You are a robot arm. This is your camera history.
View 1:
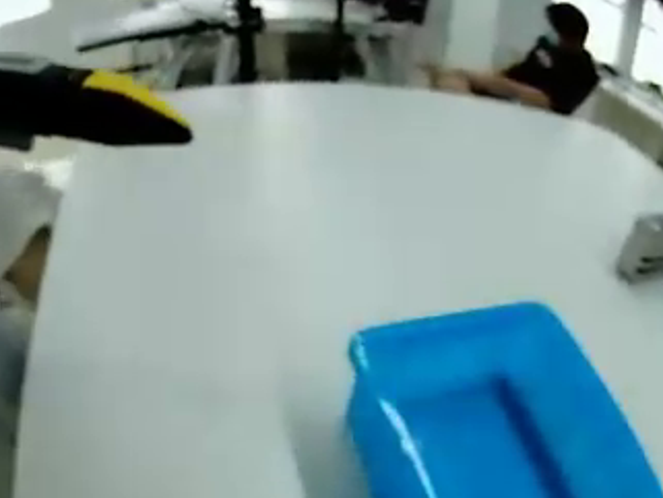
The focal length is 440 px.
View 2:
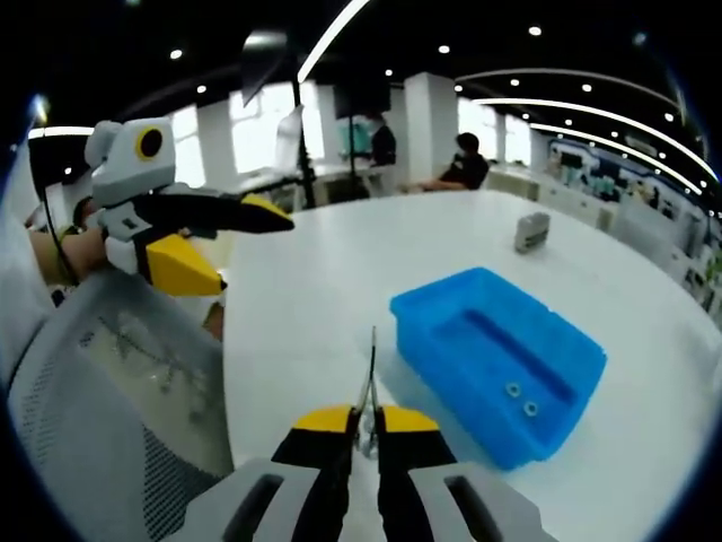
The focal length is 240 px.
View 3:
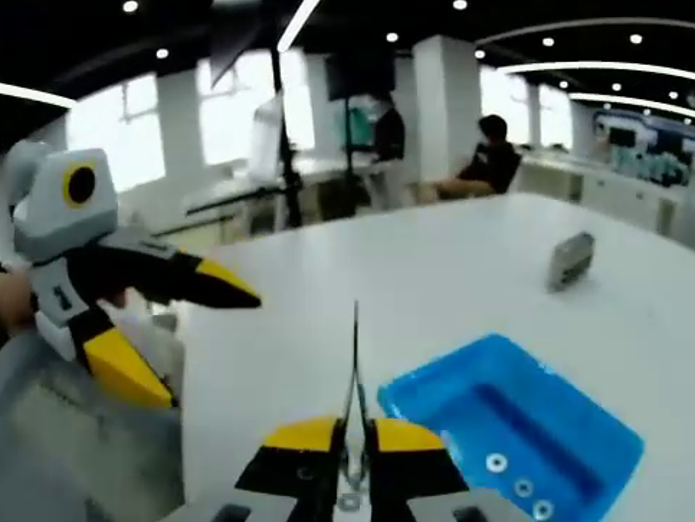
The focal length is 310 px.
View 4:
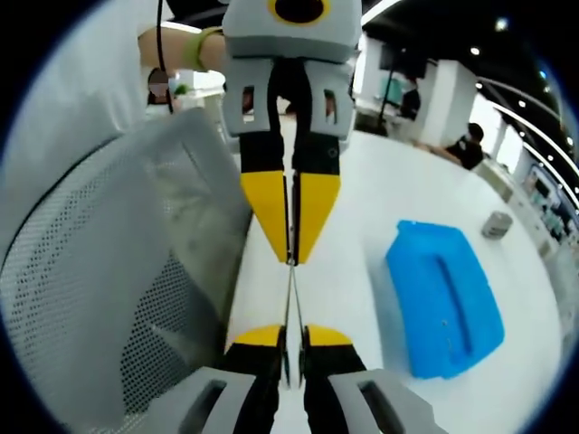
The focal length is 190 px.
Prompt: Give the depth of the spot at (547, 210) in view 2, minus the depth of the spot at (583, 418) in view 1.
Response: 530 millimeters

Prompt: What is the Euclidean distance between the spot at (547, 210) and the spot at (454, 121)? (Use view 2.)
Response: 3444 millimeters

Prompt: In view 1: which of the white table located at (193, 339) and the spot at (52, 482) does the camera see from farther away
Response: The white table located at (193, 339)

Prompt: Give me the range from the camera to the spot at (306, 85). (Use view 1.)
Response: 702 millimeters

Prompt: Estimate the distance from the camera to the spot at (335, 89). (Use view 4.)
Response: 85 millimeters

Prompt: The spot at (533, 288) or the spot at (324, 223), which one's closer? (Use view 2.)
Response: The spot at (533, 288)

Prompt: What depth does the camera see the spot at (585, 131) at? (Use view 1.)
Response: 851 millimeters

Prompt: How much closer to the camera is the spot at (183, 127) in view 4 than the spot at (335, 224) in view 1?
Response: 188 millimeters

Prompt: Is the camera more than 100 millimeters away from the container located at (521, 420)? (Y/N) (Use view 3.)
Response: Y

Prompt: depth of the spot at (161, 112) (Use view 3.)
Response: 3124 millimeters

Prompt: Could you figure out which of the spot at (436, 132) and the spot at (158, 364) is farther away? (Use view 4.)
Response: The spot at (436, 132)

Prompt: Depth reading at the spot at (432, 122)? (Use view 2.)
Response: 2919 millimeters

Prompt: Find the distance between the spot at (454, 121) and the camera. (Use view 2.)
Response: 3024 millimeters

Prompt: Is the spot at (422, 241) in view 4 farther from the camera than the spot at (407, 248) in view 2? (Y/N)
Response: N

